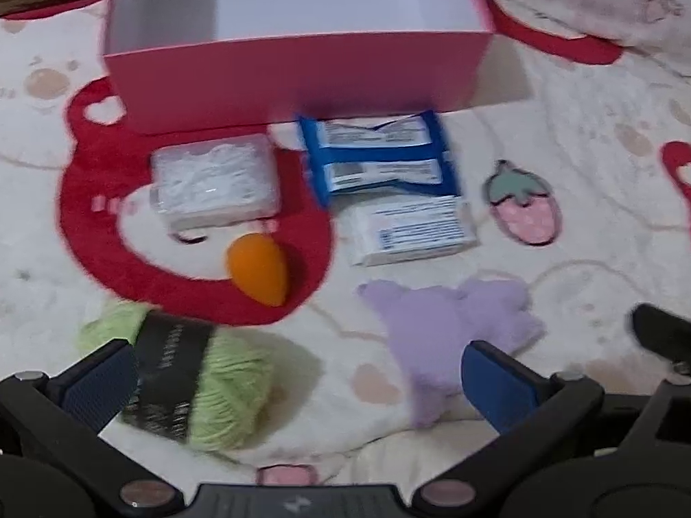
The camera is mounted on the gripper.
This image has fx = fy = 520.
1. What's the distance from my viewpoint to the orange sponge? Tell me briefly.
The depth at the orange sponge is 13.6 inches.
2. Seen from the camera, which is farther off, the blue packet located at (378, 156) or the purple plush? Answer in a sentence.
Of the blue packet located at (378, 156) and the purple plush, the one farther from the camera is the blue packet.
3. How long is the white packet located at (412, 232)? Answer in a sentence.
At its longest, the white packet located at (412, 232) measures roughly 3.3 inches.
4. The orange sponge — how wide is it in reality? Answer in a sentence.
A grasp on the orange sponge requires a jaw opening of about 1.7 inches.
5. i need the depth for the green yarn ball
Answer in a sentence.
From the viewpoint of this photo, the green yarn ball is 10.8 inches away.
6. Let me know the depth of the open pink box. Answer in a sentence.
The open pink box appears at a camera distance of 15.2 inches.
